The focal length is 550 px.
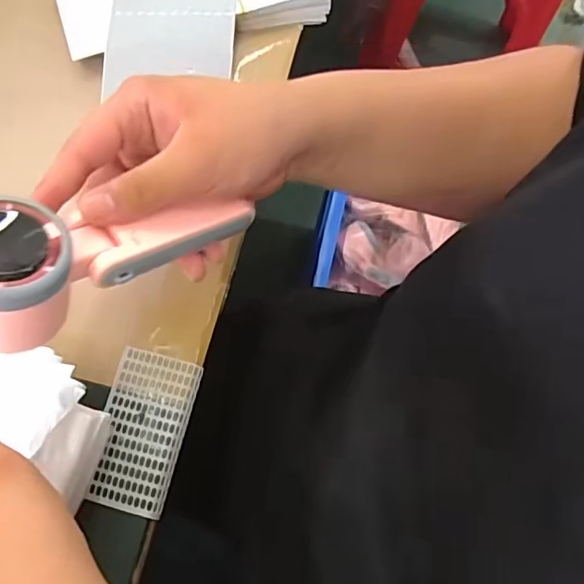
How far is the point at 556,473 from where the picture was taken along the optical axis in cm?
24.7

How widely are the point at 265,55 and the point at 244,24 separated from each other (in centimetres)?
2.9

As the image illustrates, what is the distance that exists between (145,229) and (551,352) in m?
0.195

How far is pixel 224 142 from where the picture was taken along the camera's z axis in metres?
0.282

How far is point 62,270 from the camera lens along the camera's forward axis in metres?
0.229

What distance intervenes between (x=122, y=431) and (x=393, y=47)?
1227mm

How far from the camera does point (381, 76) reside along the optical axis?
354 millimetres

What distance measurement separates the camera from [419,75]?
1.221 feet

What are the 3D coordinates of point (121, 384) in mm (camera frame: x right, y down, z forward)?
(-112, 60, 338)

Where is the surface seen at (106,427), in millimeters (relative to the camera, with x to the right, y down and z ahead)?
(-117, 85, 326)

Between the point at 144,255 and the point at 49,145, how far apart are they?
198 mm

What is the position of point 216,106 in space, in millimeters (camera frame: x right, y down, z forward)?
(-41, -92, 282)

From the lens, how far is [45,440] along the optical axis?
27.0 centimetres

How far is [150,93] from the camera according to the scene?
0.897 ft

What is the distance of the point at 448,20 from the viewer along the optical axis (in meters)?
1.480

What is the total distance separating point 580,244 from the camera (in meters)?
0.266

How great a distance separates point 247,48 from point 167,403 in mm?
291
